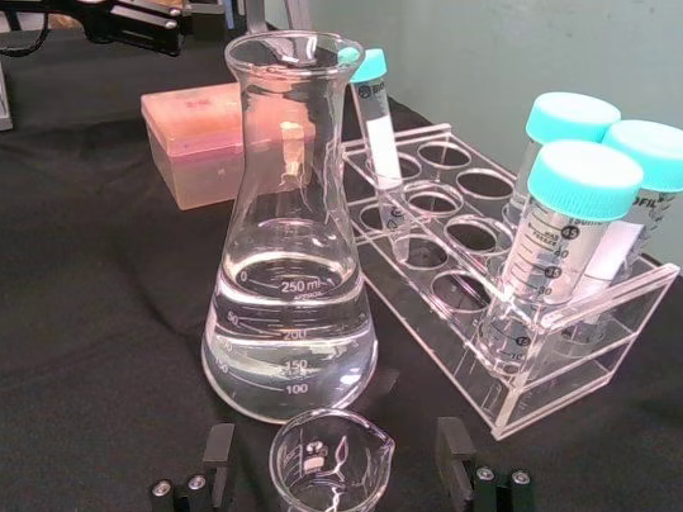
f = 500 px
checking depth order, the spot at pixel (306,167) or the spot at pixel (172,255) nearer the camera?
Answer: the spot at pixel (306,167)
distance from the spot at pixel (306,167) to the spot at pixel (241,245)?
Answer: 4.3 cm
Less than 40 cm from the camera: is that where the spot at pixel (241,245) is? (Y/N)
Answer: Y
